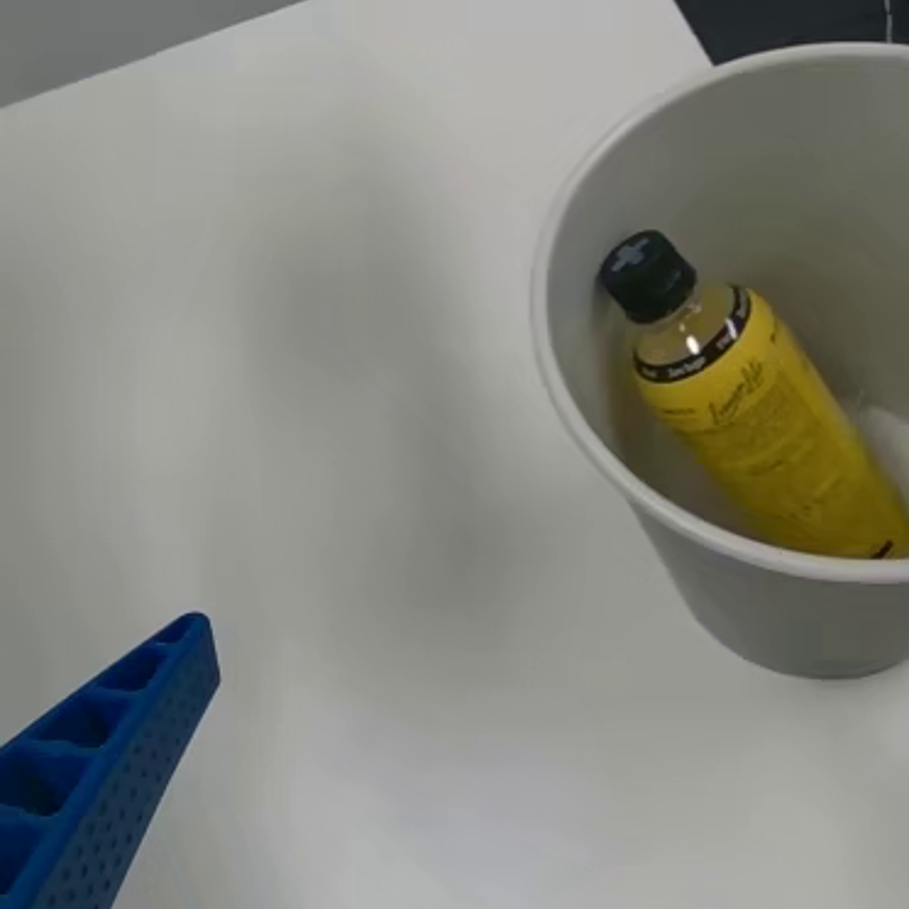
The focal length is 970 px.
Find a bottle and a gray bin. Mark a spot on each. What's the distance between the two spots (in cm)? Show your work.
Bottle: pixel (761, 421), depth: about 38.2 cm
Gray bin: pixel (810, 604), depth: about 29.7 cm
Offset in the image plane: about 5.1 cm
Depth offset = 38.2 - 29.7 = 8.5 cm
Total distance = sqrt(offset in the image plane^2 + depth offset^2) = sqrt(5.1^2 + 8.5^2) = 9.9 cm
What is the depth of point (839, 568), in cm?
26.0
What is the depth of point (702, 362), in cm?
37.0
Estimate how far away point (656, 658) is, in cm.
48.3
